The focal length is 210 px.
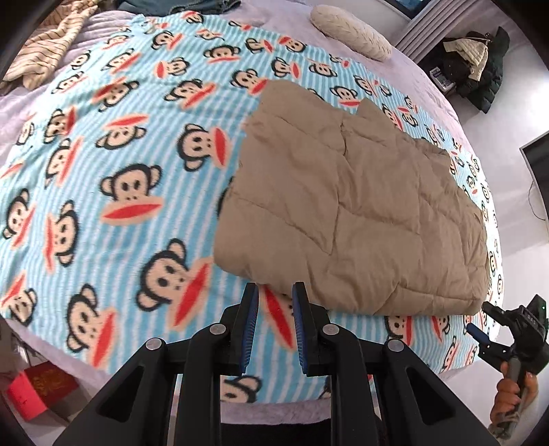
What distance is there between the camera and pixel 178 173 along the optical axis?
21.4 centimetres

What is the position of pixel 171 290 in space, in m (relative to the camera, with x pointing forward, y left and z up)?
(0.171, 0.096, -0.051)

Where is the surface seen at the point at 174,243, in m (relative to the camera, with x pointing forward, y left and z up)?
(0.191, 0.100, -0.009)

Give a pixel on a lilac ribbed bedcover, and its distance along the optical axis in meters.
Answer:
(418, 79), 0.690 meters

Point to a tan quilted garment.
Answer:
(353, 213)

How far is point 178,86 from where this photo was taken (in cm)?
24.9

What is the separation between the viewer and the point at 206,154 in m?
0.232

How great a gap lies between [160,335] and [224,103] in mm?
306

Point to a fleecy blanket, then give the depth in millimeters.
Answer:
(113, 178), 181 millimeters

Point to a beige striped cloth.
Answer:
(47, 45)

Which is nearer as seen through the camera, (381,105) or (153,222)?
(153,222)

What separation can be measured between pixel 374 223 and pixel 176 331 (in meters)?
0.221

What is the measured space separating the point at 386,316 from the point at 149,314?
267mm

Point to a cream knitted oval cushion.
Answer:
(349, 31)

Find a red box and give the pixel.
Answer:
(41, 387)

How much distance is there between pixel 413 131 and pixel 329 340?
577 mm

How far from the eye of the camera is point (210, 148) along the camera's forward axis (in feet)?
0.775

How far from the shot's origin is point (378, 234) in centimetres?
20.6

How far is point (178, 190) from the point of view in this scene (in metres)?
0.210

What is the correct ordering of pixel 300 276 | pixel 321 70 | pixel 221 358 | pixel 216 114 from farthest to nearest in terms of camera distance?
1. pixel 321 70
2. pixel 216 114
3. pixel 300 276
4. pixel 221 358

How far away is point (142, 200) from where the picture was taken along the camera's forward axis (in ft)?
0.643

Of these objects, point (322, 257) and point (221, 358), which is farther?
point (322, 257)

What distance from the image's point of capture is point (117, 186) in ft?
0.597
